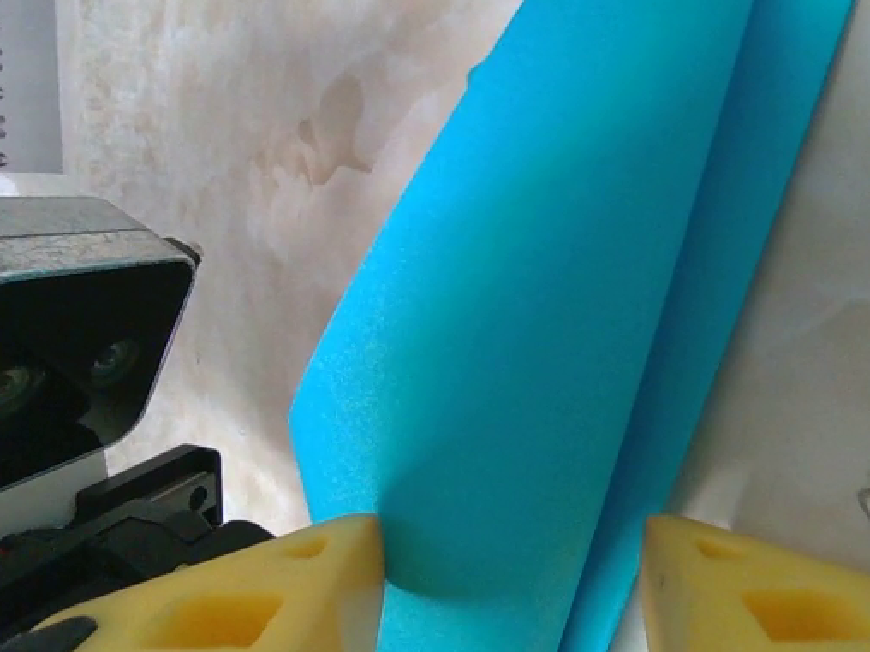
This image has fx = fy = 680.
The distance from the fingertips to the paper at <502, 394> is 0.9 inches.
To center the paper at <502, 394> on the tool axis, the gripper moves 0.1 inches left and 0.8 inches up.
